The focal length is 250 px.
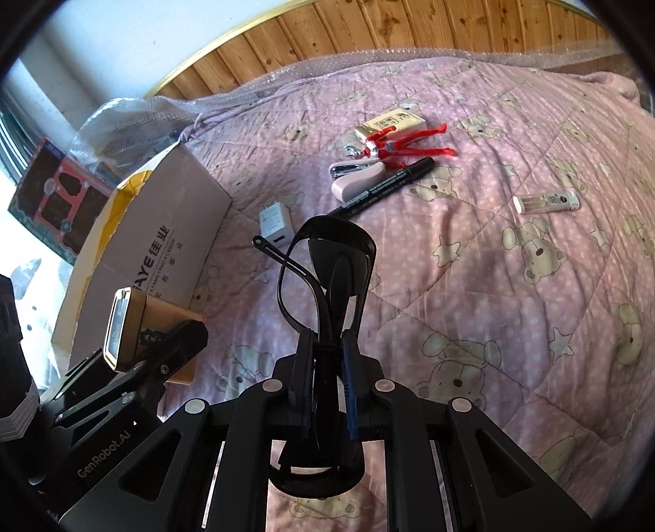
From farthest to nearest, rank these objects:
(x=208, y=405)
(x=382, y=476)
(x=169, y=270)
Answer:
(x=169, y=270), (x=382, y=476), (x=208, y=405)

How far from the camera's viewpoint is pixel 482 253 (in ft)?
0.571

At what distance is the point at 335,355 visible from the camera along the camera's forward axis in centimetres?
11.5

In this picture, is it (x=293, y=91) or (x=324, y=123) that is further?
(x=293, y=91)

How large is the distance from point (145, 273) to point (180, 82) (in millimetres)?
661

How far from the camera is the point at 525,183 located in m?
0.184

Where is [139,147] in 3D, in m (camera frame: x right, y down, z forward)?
(-0.625, -0.417, 0.603)

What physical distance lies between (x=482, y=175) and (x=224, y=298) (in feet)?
0.984

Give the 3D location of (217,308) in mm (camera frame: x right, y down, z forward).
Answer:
(-114, 40, 250)

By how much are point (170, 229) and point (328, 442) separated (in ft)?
0.858

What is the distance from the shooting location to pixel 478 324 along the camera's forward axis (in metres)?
0.151

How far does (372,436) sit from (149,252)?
0.260m

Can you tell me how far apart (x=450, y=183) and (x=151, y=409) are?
28.1 centimetres

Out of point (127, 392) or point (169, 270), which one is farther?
point (169, 270)

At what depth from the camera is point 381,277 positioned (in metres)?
0.200

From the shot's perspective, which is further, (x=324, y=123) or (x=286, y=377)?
(x=324, y=123)

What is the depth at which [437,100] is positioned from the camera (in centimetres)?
29.8

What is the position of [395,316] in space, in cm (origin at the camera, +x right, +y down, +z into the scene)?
(5.3, 3.4, 18.0)

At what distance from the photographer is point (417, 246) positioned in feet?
0.656

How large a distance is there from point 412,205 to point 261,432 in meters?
0.219

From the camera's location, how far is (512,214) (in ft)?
0.579

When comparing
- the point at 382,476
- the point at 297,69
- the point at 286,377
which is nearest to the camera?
the point at 286,377

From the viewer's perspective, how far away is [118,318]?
0.332 feet
